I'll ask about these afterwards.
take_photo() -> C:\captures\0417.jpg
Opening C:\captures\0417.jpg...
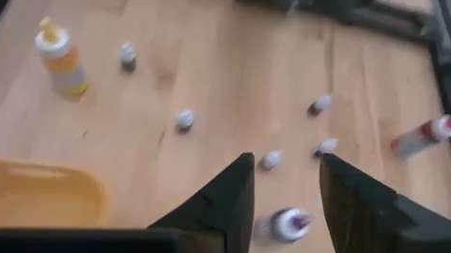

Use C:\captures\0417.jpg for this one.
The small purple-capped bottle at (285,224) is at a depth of 0.300 m.
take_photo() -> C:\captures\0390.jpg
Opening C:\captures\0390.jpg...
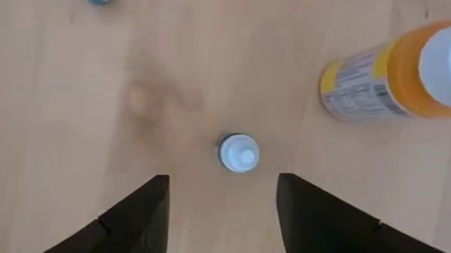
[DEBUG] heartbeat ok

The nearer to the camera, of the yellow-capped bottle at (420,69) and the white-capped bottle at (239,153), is the yellow-capped bottle.
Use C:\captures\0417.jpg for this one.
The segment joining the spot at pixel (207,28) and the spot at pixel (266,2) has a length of 0.130 m.
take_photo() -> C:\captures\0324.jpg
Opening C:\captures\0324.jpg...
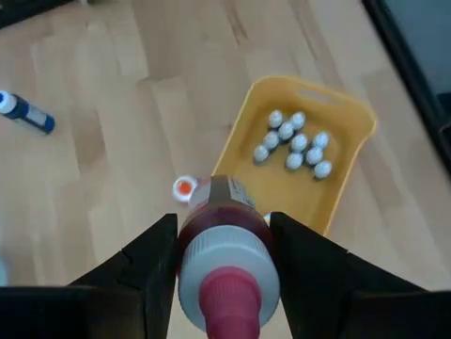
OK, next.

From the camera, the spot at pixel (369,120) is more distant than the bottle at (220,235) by 0.274 m.
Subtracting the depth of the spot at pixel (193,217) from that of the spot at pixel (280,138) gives 0.308 m.
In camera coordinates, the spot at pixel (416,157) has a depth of 0.417 m.
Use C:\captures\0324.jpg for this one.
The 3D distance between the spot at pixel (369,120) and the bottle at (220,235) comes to 0.327 m.
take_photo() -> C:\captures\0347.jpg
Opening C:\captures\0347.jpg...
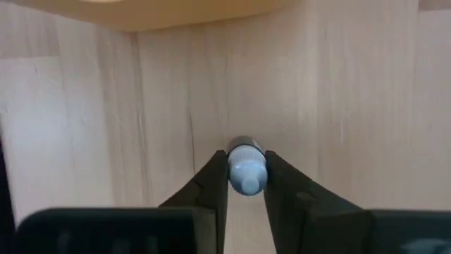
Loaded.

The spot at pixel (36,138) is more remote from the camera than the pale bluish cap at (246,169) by 0.051 m.
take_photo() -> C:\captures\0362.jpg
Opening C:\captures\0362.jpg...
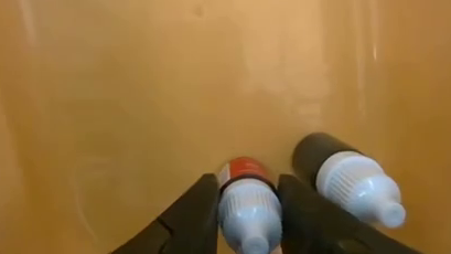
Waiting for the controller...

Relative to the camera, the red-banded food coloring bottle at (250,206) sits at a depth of 0.089 m.
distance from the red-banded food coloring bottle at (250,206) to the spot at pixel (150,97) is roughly 0.050 m
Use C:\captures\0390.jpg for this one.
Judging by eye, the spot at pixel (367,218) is 0.080 m from the camera.
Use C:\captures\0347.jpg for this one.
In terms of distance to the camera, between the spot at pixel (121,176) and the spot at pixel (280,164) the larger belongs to the spot at pixel (121,176).
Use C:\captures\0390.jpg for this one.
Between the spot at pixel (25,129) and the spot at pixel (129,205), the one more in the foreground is the spot at pixel (129,205).
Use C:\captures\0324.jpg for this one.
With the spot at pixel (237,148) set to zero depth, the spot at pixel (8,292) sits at -0.364 m.
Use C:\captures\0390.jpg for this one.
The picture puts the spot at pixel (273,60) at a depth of 0.212 m.
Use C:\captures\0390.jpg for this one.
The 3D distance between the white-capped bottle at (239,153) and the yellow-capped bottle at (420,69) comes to 0.079 m.
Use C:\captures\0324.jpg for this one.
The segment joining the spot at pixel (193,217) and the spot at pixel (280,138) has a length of 0.323 m.
